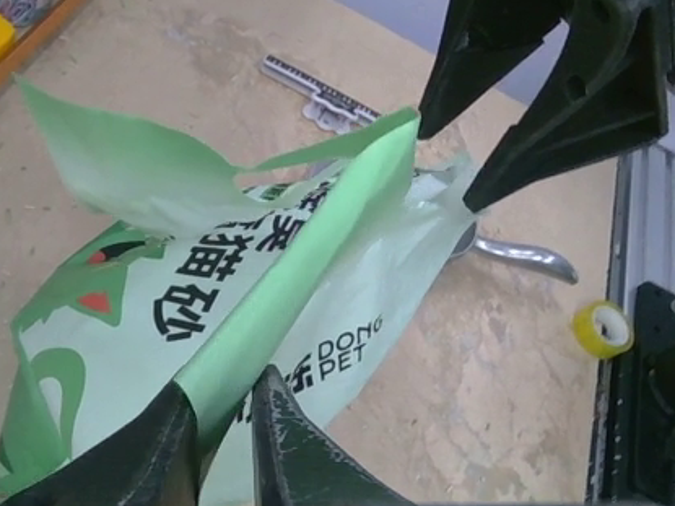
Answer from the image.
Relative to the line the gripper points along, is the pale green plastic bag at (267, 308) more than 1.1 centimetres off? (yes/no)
Yes.
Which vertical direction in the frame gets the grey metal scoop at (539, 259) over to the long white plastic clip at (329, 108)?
up
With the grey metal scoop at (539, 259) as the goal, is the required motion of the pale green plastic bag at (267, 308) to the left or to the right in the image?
right
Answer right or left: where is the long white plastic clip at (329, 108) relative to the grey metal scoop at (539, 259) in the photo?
left
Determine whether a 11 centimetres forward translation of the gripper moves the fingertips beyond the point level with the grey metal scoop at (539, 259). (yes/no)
No.
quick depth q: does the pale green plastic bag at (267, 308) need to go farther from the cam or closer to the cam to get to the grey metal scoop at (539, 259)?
farther
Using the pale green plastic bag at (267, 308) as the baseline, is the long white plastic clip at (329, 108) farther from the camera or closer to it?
farther
